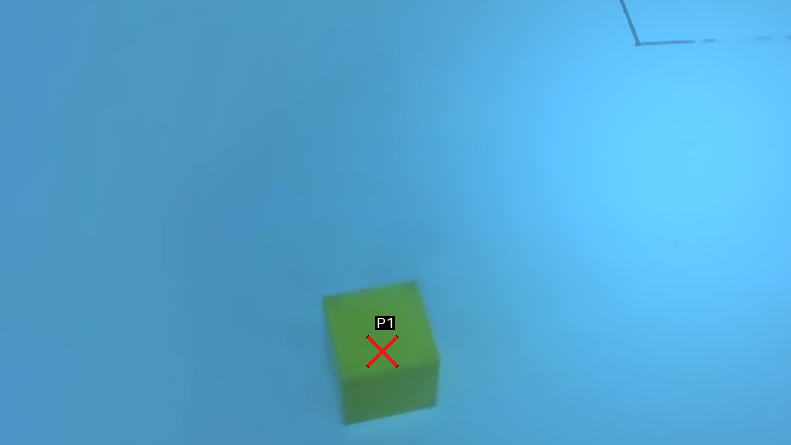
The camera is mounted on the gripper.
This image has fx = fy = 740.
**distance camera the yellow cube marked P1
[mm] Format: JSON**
{"answer_mm": 292}

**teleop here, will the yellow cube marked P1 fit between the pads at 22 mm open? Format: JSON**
{"answer": false}

